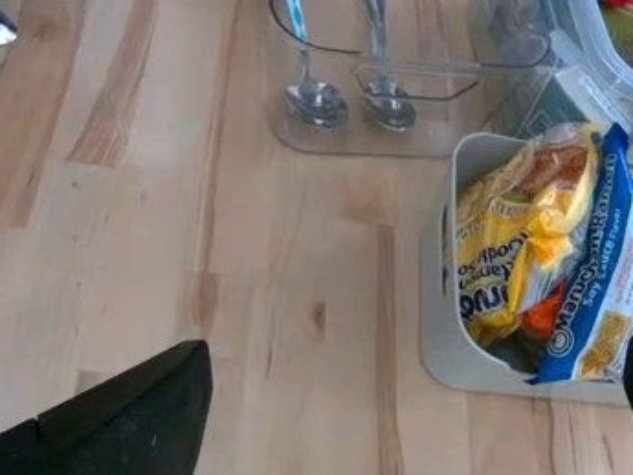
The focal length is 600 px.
**Question:** Which is further into the scene, pixel 72,165 or the snack bags @ 599,265?
A. pixel 72,165 B. the snack bags @ 599,265
**Answer:** A.

**Question:** Find the distance between pixel 329,433 and the camera.
A. 3.0 in B. 13.0 in C. 6.3 in D. 27.1 in
**Answer:** B.

**Question:** Tell me how far into the scene pixel 167,13 sits, measured from the camera.
A. 17.9 in B. 8.7 in C. 12.4 in D. 6.0 in
**Answer:** A.

**Question:** how much deeper in the frame is pixel 266,94 than pixel 617,413
A. 13.4 in B. 2.8 in C. 6.1 in
**Answer:** B.

**Question:** Estimate depth: pixel 54,362.
A. 12.8 in B. 9.0 in
**Answer:** A.

**Question:** Camera distance of pixel 171,279?
A. 9.0 in B. 22.1 in C. 5.7 in D. 14.1 in
**Answer:** D.

